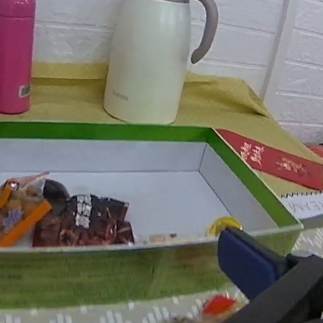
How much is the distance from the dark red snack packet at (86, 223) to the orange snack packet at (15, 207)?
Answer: Around 0.074 m.
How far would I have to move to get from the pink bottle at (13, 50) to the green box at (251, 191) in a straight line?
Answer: Around 0.397 m.
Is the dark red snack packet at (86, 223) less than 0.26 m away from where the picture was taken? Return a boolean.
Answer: False
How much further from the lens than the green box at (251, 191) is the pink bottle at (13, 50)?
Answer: Around 0.114 m.
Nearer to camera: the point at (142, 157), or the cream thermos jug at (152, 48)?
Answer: The point at (142, 157).
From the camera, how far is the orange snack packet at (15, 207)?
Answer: Around 0.337 m.
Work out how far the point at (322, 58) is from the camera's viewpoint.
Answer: Around 0.884 m.
